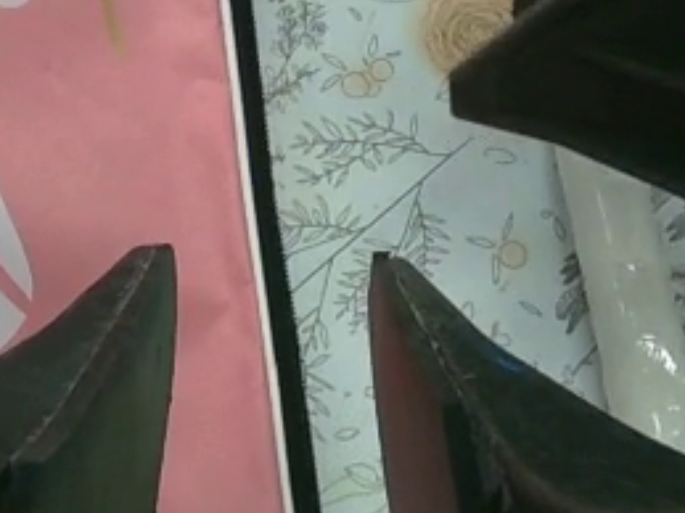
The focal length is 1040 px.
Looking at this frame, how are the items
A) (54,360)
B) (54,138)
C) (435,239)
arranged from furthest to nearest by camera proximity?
1. (435,239)
2. (54,138)
3. (54,360)

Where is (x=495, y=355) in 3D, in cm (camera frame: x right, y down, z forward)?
(1.5, 1.0, 10.8)

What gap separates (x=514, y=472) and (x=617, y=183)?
274mm

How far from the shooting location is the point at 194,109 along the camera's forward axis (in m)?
0.315

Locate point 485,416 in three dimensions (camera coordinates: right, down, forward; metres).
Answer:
(0.012, 0.013, 0.090)

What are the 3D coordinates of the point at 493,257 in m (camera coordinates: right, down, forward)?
(0.050, 0.000, 0.350)

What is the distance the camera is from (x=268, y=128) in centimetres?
34.3

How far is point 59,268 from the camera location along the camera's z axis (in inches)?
11.73

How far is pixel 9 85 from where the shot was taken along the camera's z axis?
288 mm

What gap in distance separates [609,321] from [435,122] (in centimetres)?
8.5

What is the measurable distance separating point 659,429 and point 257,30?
0.180 meters

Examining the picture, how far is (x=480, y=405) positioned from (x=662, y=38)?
5.24 inches

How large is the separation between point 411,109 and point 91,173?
0.369ft

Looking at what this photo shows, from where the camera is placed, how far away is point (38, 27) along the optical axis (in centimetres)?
29.0

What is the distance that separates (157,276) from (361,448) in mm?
211

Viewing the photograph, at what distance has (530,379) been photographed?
0.101 meters

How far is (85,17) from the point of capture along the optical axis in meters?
0.296

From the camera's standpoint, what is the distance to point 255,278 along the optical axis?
1.041 ft

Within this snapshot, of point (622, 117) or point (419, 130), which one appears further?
point (419, 130)

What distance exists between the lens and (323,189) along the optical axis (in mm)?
344

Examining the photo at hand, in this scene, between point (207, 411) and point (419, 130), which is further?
point (419, 130)

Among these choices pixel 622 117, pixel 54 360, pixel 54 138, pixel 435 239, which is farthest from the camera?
pixel 435 239

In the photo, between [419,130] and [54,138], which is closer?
[54,138]
